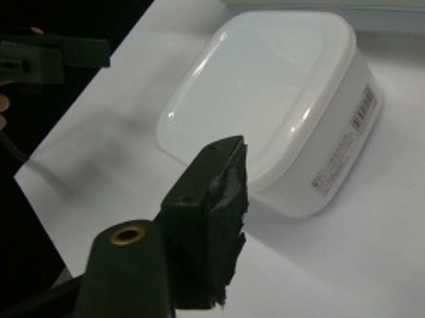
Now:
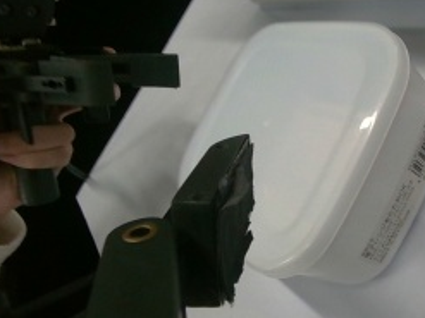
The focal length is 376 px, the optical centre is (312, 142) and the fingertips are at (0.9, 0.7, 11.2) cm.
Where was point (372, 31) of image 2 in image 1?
[331, 19]
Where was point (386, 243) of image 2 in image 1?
[330, 179]
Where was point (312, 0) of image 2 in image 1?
[276, 3]
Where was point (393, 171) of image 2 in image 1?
[337, 123]
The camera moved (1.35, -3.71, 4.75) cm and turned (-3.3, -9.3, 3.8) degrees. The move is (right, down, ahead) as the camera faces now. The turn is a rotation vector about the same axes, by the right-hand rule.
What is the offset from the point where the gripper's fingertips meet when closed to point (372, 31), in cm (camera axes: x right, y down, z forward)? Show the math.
Match in image 1: (331, 19)
Lens distortion: small
Corrected for the turn = (331, 19) rotated by (3.3, 9.3, -3.8) degrees = (385, -11)
Disparity in y = -11 - 31 = -42 px
Pixels from centre = -11 - 142 = -153 px
Depth = (focal length × move down - pixels from centre × move ahead) / disparity = (376 × (-3.71) - (-153) × 4.75) / (-42) = (-1394.96 - (-726.75)) / (-42) = -668.21 / (-42) = 15.9 cm
Right of the camera = (x - centre x) × depth / focal length = (372 - 312) × 15.9 / 376 = 2.5 cm
Down from the camera = (y - centre y) × depth / focal length = (31 - 142) × 15.9 / 376 = -4.7 cm
Offset = (right, down, depth) - fingertips = (2.5, -4.7, 15.9) - (0.9, 0.7, 11.2) = (1.6, -5.4, 4.7) cm
Would closing now pinch that exact spot? no
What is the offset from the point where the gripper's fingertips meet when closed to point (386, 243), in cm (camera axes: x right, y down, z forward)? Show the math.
Match in image 1: (330, 179)
Lens distortion: small
Corrected for the turn = (330, 179) rotated by (3.3, 9.3, -3.8) degrees = (394, 154)
Disparity in y = 154 - 243 = -89 px
Pixels from centre = 154 - 142 = 12 px
Depth = (focal length × move down - pixels from centre × move ahead) / disparity = (376 × (-3.71) - 12 × 4.75) / (-89) = (-1394.96 - 57) / (-89) = -1451.96 / (-89) = 16.3 cm
Right of the camera = (x - centre x) × depth / focal length = (386 - 312) × 16.3 / 376 = 3.2 cm
Down from the camera = (y - centre y) × depth / focal length = (243 - 142) × 16.3 / 376 = 4.4 cm
Offset = (right, down, depth) - fingertips = (3.2, 4.4, 16.3) - (0.9, 0.7, 11.2) = (2.3, 3.7, 5.1) cm
Would closing now pinch that exact spot? no
